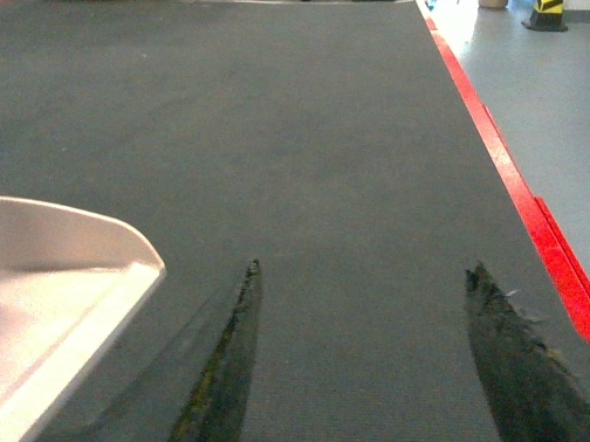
Required end-effector translation to the red strip seen at [583, 304], in inches? Positive means left and down and forward.
(-9.2, 10.1, 9.4)

